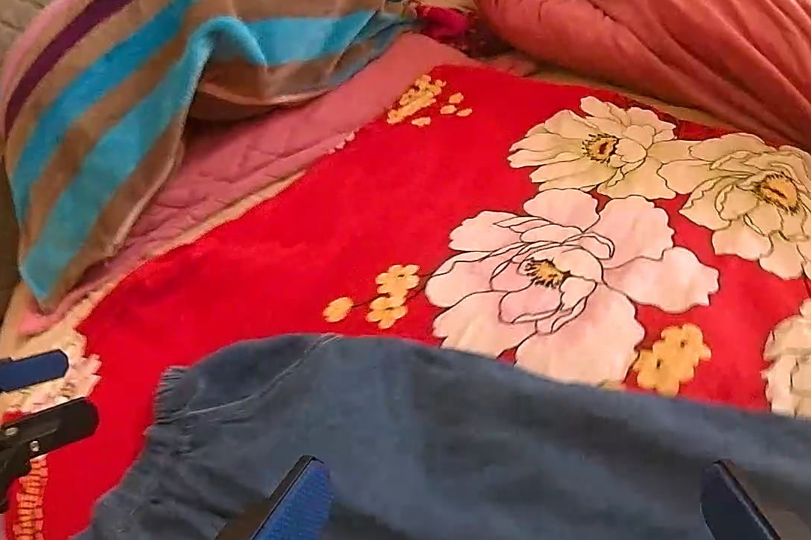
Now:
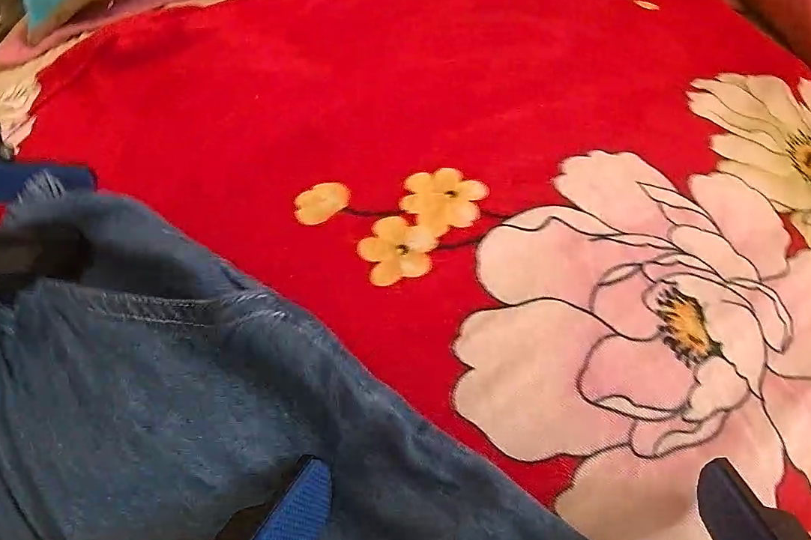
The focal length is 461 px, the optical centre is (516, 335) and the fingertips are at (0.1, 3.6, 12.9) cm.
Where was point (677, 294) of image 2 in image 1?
[535, 262]
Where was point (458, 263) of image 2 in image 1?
[419, 301]
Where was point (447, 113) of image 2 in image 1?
[381, 238]
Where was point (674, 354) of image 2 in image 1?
[544, 286]
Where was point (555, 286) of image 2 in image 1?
[470, 288]
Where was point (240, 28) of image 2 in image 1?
[227, 245]
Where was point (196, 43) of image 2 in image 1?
[205, 264]
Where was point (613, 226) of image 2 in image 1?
[488, 250]
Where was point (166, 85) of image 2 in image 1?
[202, 296]
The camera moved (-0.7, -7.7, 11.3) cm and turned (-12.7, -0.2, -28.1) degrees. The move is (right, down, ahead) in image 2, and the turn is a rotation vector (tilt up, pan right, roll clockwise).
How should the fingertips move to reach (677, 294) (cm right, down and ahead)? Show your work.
Match in image 1: (535, 262)
Lens distortion: small
Without the rotation = (535, 262) rotated by (12.7, 0.2, 28.1) degrees = (597, 175)
Parallax in y = 175 - 294 = -119 px
Pixels from centre = 175 - 335 = -160 px
Depth = (focal length * move down - pixels from centre * move ahead) / parallax = (461 * (-7.7) - (-160) * 11.3) / (-119) = (-3549.7 - (-1808)) / (-119) = -1741.7 / (-119) = 14.6 cm
Right of the camera: about 5.4 cm
Down from the camera: about -1.4 cm
Offset = (right, down, depth) - fingertips = (5.4, -1.4, 14.6) - (0.1, 3.6, 12.9) = (5.3, -5.0, 1.7) cm
Between the fingers? no
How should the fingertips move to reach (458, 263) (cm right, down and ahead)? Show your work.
Match in image 1: (419, 301)
Lens distortion: small
Without the rotation = (419, 301) rotated by (12.7, 0.2, 28.1) degrees = (470, 154)
Parallax in y = 154 - 263 = -109 px
Pixels from centre = 154 - 335 = -181 px
Depth = (focal length * move down - pixels from centre * move ahead) / parallax = (461 * (-7.7) - (-181) * 11.3) / (-109) = (-3549.7 - (-2045.3)) / (-109) = -1504.4 / (-109) = 13.8 cm
Right of the camera = (x - centre x) * depth / focal length = (458 - 516) * 13.8 / 461 = -1.7 cm
Down from the camera = (y - centre y) * depth / focal length = (263 - 335) * 13.8 / 461 = -2.2 cm
Offset = (right, down, depth) - fingertips = (-1.7, -2.2, 13.8) - (0.1, 3.6, 12.9) = (-1.8, -5.8, 0.9) cm
Between the fingers? no
